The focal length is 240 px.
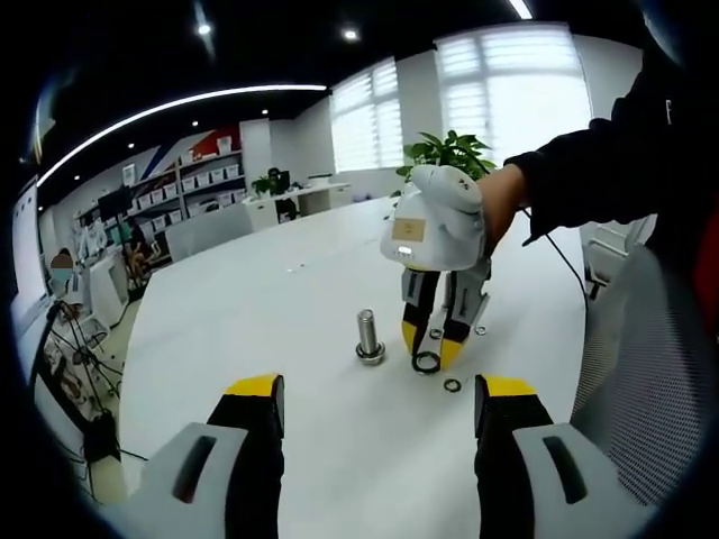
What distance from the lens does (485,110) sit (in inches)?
70.94

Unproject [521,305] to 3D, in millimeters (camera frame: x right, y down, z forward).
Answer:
(245, 51, 331)

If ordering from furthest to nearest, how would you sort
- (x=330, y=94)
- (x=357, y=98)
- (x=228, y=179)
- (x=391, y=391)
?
1. (x=228, y=179)
2. (x=330, y=94)
3. (x=357, y=98)
4. (x=391, y=391)

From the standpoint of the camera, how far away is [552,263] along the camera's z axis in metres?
0.46

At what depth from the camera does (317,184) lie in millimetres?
3719

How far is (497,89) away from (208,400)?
285.4 cm

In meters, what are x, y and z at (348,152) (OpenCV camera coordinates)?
(-0.406, -2.153, 3.763)

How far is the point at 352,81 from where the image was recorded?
10.138ft

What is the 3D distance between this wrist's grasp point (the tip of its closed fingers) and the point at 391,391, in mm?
131

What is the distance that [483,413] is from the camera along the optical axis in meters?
0.08

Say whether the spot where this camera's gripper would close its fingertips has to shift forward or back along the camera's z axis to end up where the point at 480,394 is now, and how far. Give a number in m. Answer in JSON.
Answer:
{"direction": "back", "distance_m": 0.026}

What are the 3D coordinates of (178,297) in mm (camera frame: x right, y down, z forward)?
(-509, 58, 468)

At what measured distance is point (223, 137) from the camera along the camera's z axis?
3.92 meters

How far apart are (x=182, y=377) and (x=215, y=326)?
0.13m

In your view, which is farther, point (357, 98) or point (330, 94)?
point (330, 94)

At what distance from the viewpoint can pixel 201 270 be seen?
63.6cm

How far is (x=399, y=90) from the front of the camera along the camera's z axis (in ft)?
8.00

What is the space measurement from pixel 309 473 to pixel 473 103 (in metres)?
2.85

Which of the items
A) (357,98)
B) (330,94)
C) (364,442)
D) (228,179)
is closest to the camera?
(364,442)

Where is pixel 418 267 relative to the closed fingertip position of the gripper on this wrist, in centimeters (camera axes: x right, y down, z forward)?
(2.8, -6.3, 4.5)

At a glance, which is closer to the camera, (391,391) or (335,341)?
(391,391)

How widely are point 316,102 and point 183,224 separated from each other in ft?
15.23

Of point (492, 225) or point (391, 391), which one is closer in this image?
point (492, 225)

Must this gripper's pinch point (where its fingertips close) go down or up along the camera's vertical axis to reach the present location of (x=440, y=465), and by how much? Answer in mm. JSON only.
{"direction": "down", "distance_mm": 101}

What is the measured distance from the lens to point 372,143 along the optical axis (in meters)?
3.29

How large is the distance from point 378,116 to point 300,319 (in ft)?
11.82

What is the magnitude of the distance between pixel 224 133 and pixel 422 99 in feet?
14.55
